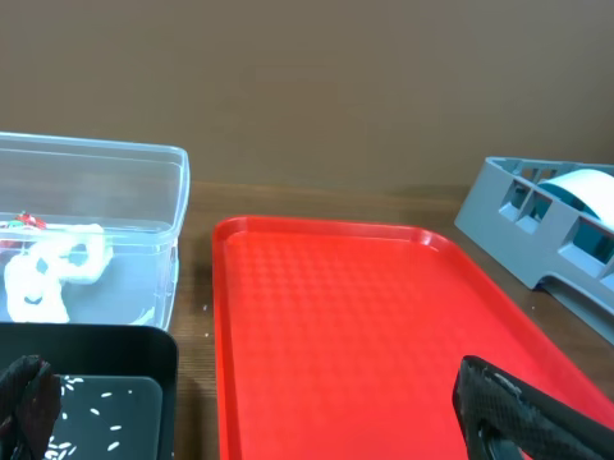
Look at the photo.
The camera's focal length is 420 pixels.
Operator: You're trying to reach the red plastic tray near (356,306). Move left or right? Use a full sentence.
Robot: The red plastic tray near (356,306) lies to the gripper's right.
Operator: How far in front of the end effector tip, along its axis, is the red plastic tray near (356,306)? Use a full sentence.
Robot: The approach-axis offset between the TCP and the red plastic tray near (356,306) is 25.7 centimeters.
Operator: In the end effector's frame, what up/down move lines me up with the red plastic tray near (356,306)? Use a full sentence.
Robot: The TCP, moving up or down in the end effector's frame to center on the red plastic tray near (356,306), needs to go 16.8 centimeters down.
